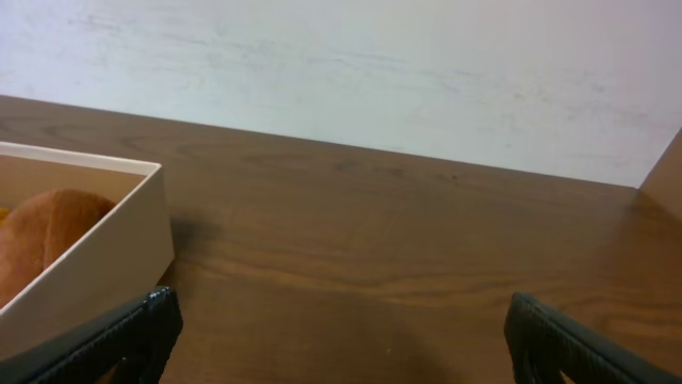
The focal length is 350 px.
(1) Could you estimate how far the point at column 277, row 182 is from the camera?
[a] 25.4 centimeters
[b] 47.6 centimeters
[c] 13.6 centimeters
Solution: b
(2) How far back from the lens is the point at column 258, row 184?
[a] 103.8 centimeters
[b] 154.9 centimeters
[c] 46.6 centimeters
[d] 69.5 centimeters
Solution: c
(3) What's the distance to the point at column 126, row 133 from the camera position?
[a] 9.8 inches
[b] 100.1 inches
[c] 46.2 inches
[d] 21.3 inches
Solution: d
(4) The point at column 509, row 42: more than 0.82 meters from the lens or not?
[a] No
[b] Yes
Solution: a
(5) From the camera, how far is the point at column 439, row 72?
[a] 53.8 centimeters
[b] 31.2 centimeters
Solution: a
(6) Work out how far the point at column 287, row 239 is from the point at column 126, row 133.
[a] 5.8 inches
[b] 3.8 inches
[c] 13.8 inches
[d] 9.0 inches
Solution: c
